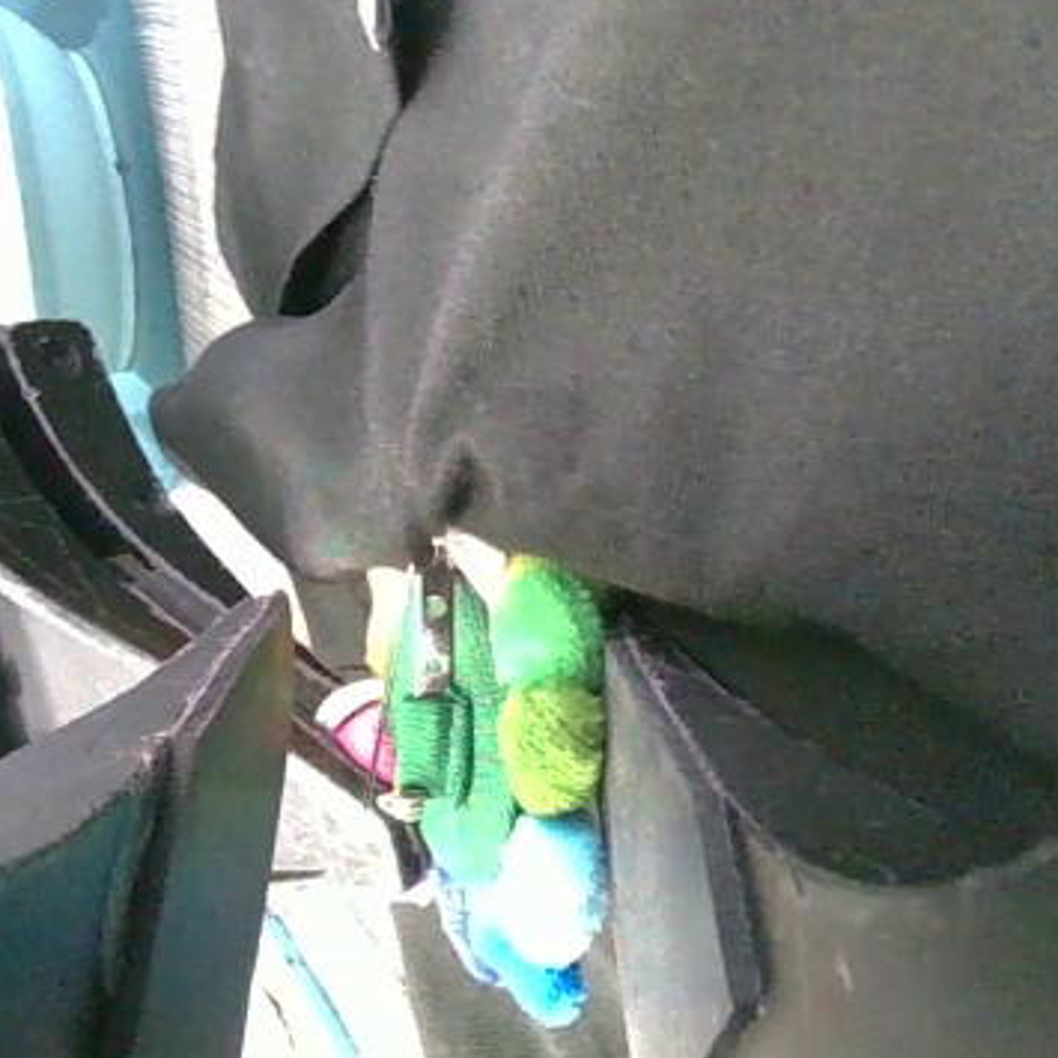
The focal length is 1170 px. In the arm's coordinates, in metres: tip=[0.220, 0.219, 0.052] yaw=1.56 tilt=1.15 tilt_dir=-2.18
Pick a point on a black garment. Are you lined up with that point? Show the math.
Black garment: at (871, 174)
Going straight down, the gripper lands at: (489, 611)
Gap right in the picture ~ 0.033 m
Gap up in the picture ~ 0.057 m
Picture right, in the arm's axes = (cos(yaw), sin(yaw)) = (cos(1.56), sin(1.56)) = (0.011, 1.000)
Picture up, in the arm's axes = (-sin(yaw), cos(yaw)) = (-1.000, 0.011)
Move = gap right * picture right + gap up * picture up = 0.033 * (0.011, 1.000) + 0.057 * (-1.000, 0.011) = (-0.057, 0.034) m
Goal = tip + move = (0.220, 0.219) + (-0.057, 0.034) = (0.163, 0.253) m
Distance to move = sqrt((-0.057)**2 + 0.034**2) = 0.066 m
Lined up (within 0.02 m)? 0.066 >= 0.02, so no
